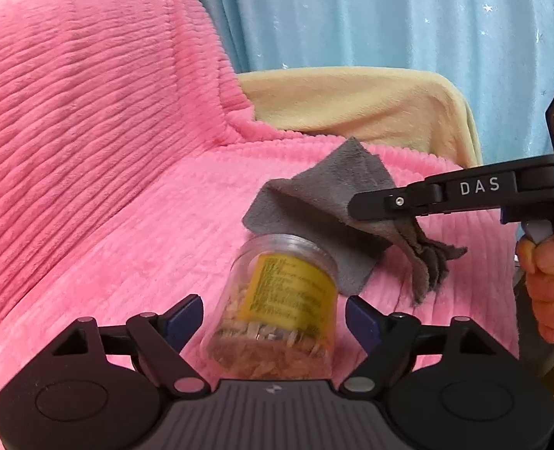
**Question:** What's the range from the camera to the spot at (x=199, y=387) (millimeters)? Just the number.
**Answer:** 62

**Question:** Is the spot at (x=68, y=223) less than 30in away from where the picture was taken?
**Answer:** Yes.

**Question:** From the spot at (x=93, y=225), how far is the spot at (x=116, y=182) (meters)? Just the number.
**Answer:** 0.068

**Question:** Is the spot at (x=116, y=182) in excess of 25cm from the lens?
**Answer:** Yes.

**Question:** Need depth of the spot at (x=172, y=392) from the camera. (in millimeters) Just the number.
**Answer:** 59

